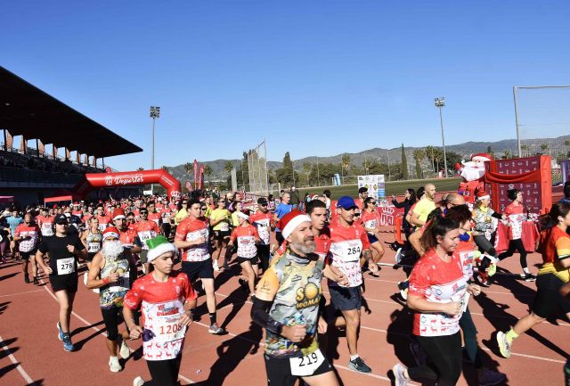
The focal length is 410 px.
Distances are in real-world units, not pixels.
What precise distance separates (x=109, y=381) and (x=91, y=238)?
3.21 meters

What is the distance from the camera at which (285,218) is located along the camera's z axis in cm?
371

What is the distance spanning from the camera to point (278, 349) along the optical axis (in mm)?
3324

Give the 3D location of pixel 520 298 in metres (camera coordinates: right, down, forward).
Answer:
(4.54, 2.03, 7.96)

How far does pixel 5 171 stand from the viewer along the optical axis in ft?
107

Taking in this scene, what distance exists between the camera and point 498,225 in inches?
469

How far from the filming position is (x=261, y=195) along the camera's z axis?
20.9 meters

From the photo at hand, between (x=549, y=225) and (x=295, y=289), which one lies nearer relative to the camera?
(x=295, y=289)

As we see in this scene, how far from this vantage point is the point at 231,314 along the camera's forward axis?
8.02m

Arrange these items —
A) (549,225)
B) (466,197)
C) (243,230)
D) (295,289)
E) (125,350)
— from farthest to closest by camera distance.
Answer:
(466,197) → (243,230) → (125,350) → (549,225) → (295,289)

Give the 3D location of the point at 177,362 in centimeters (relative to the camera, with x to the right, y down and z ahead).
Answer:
(-105, 165, 403)

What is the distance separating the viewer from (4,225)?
63.0 feet

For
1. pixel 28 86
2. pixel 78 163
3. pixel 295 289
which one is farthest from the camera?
pixel 78 163

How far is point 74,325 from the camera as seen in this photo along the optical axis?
7988 mm

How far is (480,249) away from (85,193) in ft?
101

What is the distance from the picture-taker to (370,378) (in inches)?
199

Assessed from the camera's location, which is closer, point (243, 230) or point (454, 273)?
point (454, 273)

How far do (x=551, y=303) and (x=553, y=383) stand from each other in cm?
88

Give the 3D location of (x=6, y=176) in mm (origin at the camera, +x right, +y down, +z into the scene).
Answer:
(-22064, -1271, 32750)

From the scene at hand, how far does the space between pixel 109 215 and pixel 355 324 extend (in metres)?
14.2

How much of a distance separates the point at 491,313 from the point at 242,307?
464cm

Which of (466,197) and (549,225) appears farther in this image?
(466,197)

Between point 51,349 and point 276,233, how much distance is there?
6108 millimetres
